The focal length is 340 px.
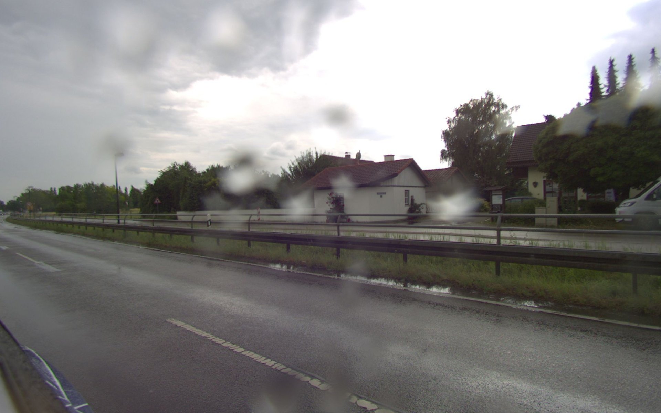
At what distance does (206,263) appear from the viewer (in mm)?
12467

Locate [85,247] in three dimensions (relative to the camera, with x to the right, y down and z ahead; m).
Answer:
(-10.34, 1.78, 14.80)

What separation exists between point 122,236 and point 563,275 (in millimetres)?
19092

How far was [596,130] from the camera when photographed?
56.9 ft

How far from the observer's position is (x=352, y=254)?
31.8 feet

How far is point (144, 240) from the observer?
54.3 feet

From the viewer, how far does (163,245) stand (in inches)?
569

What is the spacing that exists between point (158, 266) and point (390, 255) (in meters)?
6.20

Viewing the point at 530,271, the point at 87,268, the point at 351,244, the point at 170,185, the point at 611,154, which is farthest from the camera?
the point at 170,185

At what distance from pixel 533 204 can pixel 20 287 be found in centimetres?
2062

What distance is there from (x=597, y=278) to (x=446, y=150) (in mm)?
52612

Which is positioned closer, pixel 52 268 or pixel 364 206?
pixel 52 268

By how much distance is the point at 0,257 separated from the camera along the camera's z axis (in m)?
11.9

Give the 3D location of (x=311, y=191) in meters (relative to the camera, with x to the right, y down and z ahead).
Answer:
(-1.21, -1.15, 28.91)

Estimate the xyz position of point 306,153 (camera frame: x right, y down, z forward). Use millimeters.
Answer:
(-1937, -5105, 34855)

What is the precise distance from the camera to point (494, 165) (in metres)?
51.2

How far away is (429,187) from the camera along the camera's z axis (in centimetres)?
2983

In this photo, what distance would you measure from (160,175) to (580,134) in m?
46.4

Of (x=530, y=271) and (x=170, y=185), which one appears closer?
(x=530, y=271)

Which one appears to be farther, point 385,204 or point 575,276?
point 385,204

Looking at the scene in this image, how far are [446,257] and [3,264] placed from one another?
12.3 metres

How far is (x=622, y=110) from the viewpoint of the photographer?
1699 centimetres

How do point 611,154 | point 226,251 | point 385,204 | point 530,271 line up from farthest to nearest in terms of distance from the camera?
point 385,204
point 611,154
point 226,251
point 530,271
